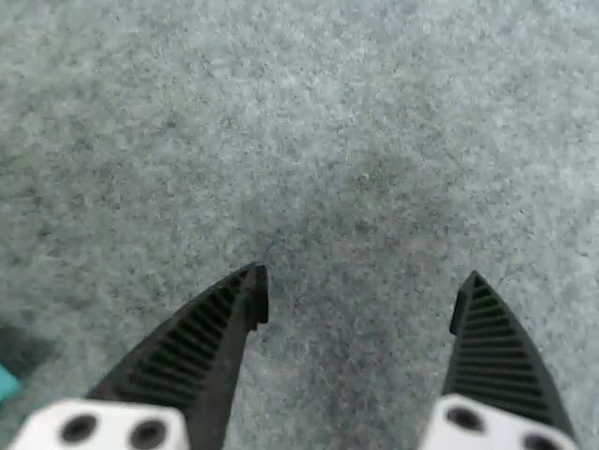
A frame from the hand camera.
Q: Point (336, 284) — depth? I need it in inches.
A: 6.3 in
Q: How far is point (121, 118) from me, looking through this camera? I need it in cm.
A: 16.9 cm
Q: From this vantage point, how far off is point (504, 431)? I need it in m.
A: 0.072 m
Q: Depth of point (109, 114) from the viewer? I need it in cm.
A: 16.9 cm
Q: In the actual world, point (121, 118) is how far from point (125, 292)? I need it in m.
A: 0.068 m
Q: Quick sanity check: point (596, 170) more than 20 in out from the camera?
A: No
